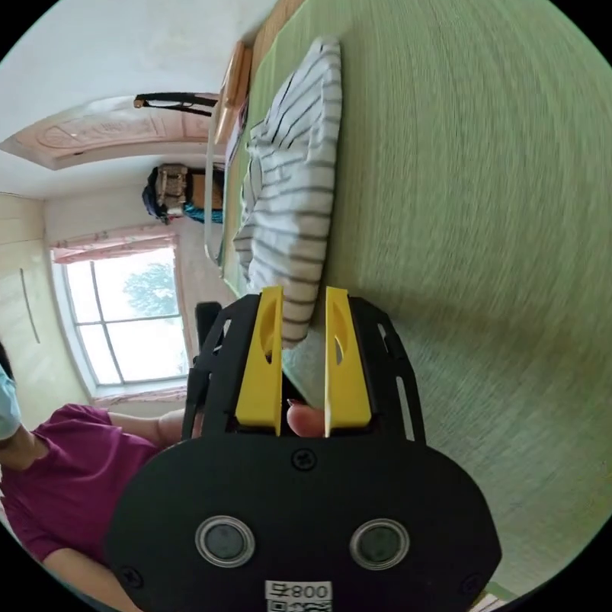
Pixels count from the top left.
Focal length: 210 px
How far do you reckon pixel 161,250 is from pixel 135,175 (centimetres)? Looks like 120.5cm.
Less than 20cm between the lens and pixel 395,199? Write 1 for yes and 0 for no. 1
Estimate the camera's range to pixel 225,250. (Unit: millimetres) Approximately 902mm.
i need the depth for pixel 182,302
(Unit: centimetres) 315.4cm or so.
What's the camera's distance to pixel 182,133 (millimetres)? The camera is 1352mm from pixel 182,133.
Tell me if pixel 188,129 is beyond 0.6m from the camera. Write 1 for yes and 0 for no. 1
